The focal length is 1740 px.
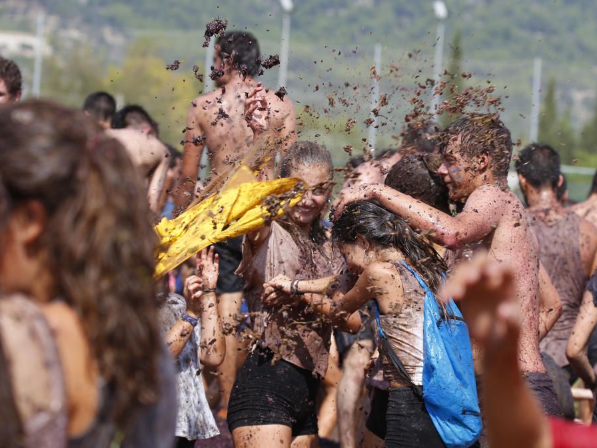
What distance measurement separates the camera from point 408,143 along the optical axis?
10.1 meters

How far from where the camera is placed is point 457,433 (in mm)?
8003

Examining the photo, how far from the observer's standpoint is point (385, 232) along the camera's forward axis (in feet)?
27.6

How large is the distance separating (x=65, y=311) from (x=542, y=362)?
18.1 feet

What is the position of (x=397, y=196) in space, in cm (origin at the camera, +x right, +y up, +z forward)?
(46, 13, 811)

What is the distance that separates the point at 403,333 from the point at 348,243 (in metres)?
0.68

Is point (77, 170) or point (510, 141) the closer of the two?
point (77, 170)

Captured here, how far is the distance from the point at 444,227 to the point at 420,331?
1.69ft

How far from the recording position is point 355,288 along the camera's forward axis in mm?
8405

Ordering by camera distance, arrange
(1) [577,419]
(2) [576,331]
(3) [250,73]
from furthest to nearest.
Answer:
(1) [577,419] > (2) [576,331] > (3) [250,73]

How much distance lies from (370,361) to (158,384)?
5942mm

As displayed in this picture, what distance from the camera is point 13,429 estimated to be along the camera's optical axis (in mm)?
3484

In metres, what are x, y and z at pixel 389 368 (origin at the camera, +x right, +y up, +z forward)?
(0.44, -0.69, 8.33)

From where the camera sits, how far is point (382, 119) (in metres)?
9.01

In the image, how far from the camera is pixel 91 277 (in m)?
3.79

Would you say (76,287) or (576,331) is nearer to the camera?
(76,287)

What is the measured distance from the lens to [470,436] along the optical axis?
8.05 meters

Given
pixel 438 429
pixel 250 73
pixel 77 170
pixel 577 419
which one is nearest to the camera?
pixel 77 170

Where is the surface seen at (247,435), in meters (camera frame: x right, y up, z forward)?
(-0.26, -1.07, 8.82)

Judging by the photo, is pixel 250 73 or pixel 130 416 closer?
pixel 130 416

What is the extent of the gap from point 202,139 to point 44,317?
628 cm

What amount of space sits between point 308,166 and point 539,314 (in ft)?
5.01

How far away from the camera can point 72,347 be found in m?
3.73
